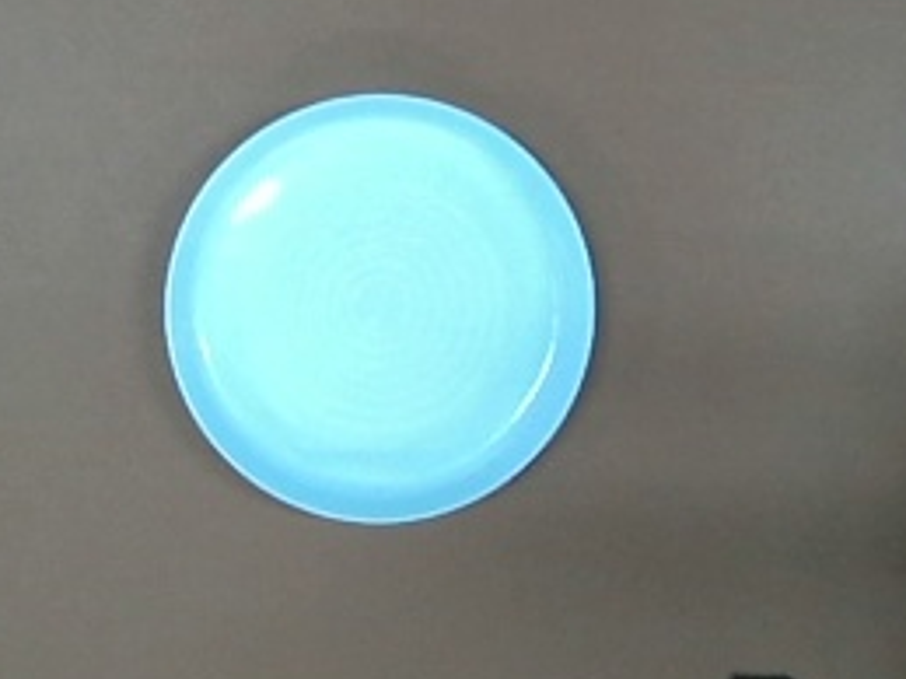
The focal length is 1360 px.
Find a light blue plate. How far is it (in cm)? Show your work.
Location: (379, 278)
Edges: (229, 460), (530, 158)
Span in the image = sqrt((530 - 229)^2 + (460 - 158)^2) = 426 px
Physical span: about 18.6 cm
Distance from the camera = focal length * physical span / span in the image = 1360 * 18.6 / 426 = 59.4 cm
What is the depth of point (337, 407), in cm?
59.9
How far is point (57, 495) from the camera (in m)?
0.601
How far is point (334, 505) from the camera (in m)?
0.591
